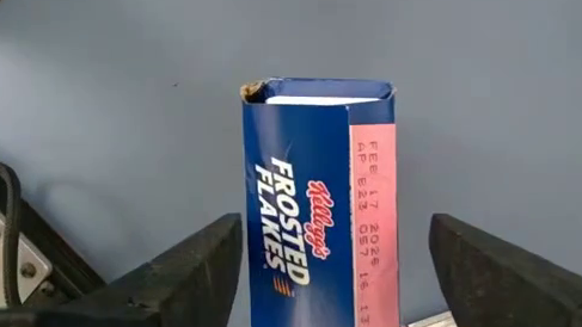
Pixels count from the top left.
How much distance separates the camera from the box at [318, 122], in cm?
Answer:
9.2
To aim at the box at [318, 122], where should the TCP go, across and up or down, in cm?
Answer:
left: 0.6, up: 3.3
Going by the picture from the wrist, should the gripper shift up or shift down to point at the pink strip at [374, 139]?
Answer:
up
